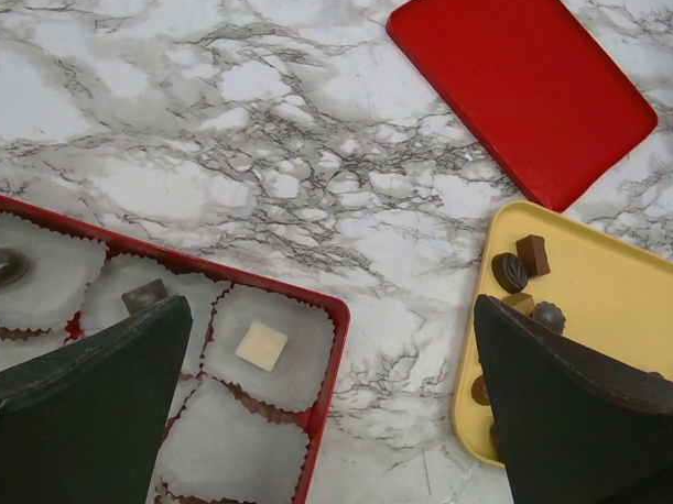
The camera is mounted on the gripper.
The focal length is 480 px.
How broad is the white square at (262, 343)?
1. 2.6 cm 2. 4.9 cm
1. 2.6 cm
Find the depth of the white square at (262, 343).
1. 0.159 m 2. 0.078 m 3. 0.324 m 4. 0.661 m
3. 0.324 m
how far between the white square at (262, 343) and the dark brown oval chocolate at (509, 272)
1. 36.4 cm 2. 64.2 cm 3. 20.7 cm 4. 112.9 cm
3. 20.7 cm
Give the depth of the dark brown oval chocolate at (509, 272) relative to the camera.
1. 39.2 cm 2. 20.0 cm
1. 39.2 cm
